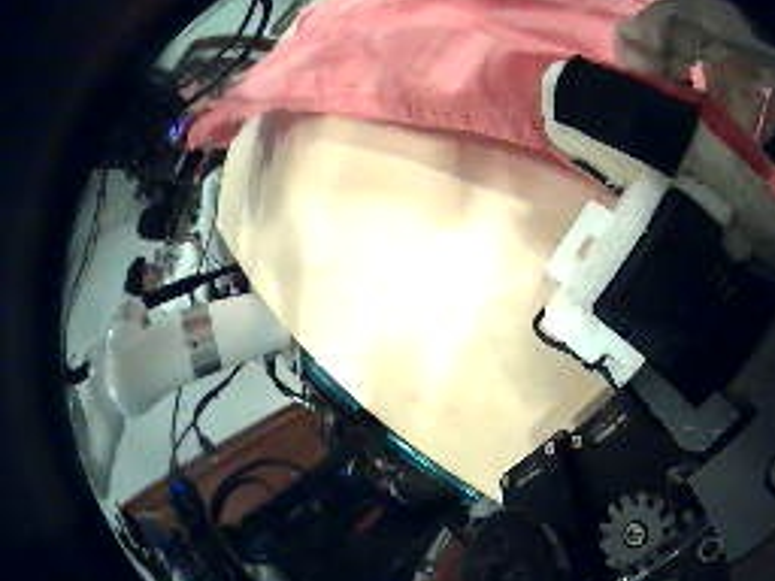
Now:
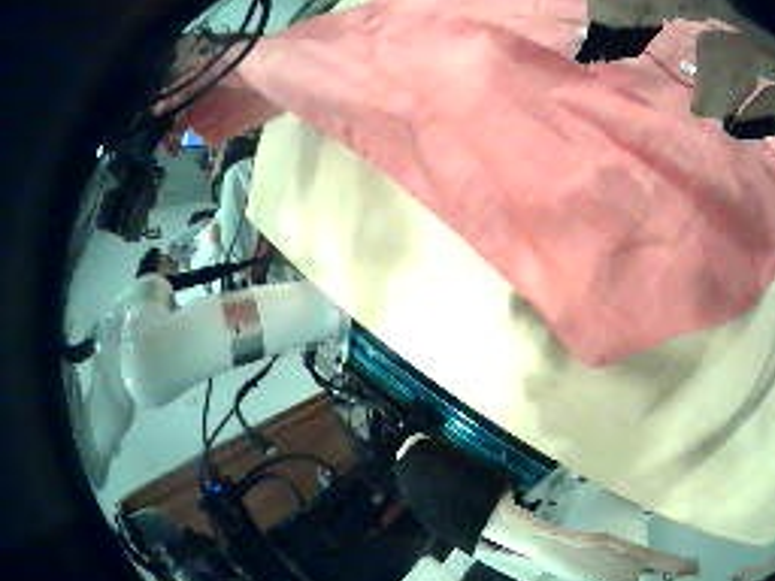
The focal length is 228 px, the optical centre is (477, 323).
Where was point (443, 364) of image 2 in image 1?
[354, 380]
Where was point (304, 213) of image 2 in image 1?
[251, 226]
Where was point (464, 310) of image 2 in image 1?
[361, 327]
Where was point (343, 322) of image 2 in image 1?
[291, 331]
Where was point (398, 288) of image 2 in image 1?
[312, 303]
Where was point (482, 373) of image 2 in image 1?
[385, 392]
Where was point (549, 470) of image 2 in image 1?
hidden
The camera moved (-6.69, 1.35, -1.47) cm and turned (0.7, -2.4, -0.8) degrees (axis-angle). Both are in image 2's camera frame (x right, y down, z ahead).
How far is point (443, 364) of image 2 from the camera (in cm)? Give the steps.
Match in image 1: (354, 380)
Lens distortion: too large to triangulate
Estimated depth ≈ 19.2 cm
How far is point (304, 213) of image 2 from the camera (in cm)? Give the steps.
Match in image 1: (251, 226)
Lens distortion: too large to triangulate
Estimated depth ≈ 24.1 cm
